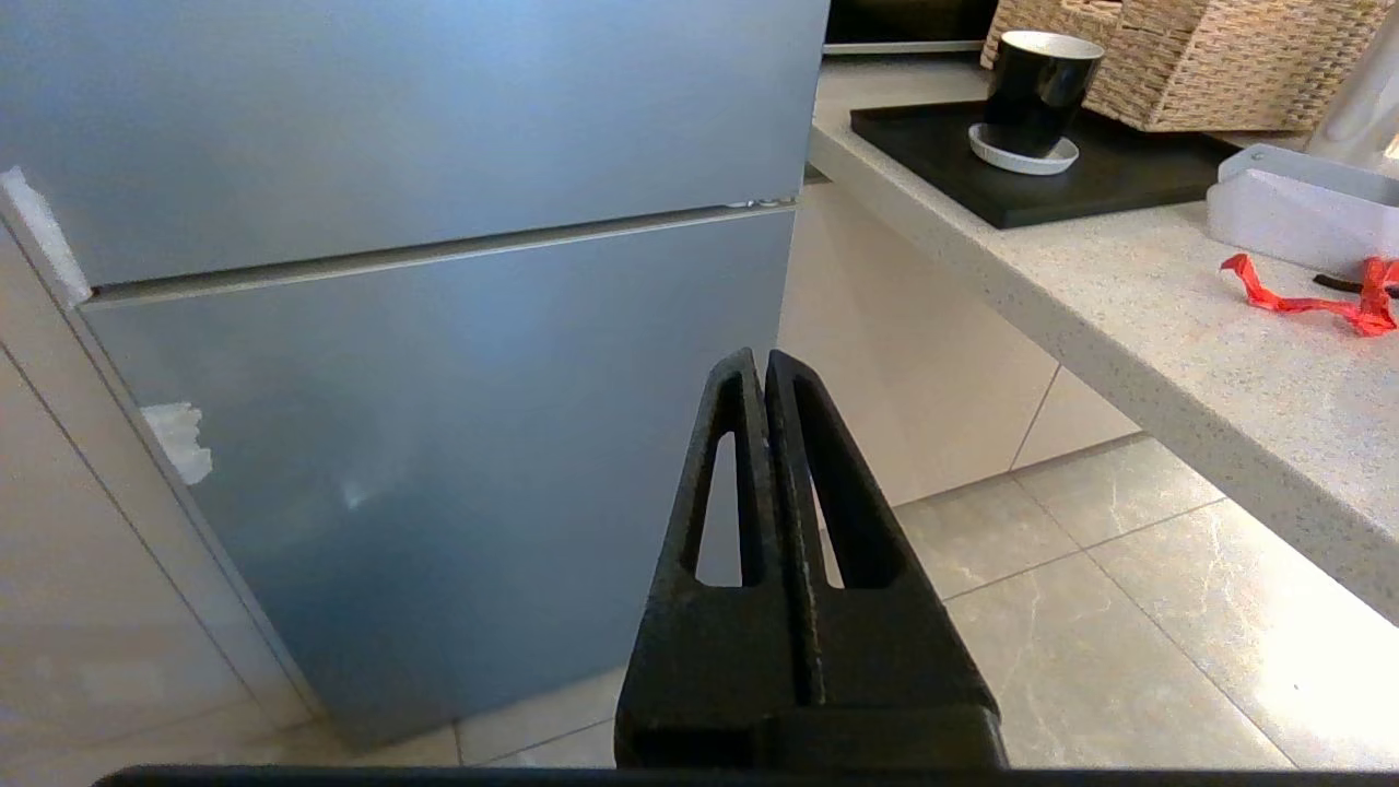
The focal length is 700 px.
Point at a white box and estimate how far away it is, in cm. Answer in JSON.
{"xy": [1290, 207], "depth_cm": 52.3}
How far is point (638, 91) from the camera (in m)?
0.543
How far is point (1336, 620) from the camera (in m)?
1.280
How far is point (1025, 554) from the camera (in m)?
1.306
